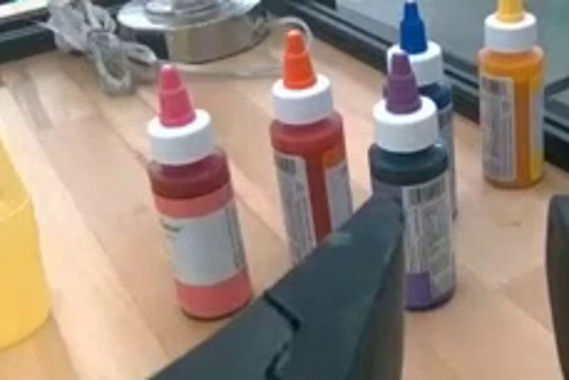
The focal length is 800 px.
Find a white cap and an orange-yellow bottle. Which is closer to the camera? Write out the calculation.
White cap: pixel (406, 130), depth ≈ 33.1 cm
Orange-yellow bottle: pixel (510, 55), depth ≈ 42.7 cm
Depths: 33.1 < 42.7
Answer: white cap
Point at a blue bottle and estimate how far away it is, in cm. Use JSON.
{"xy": [411, 23], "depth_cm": 39.8}
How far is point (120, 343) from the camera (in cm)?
36.5
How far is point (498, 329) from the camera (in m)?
0.36
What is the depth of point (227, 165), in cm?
35.3
